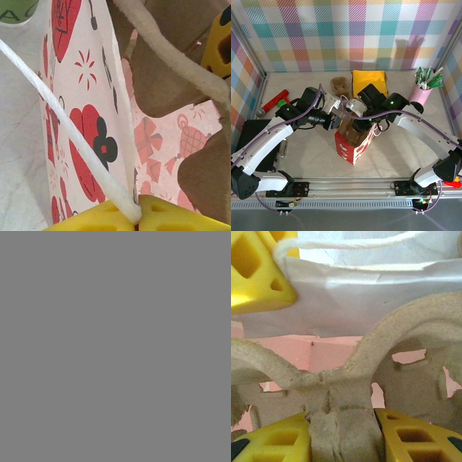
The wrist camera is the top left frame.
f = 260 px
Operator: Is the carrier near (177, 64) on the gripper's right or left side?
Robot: right
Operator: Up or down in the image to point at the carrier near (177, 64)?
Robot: up
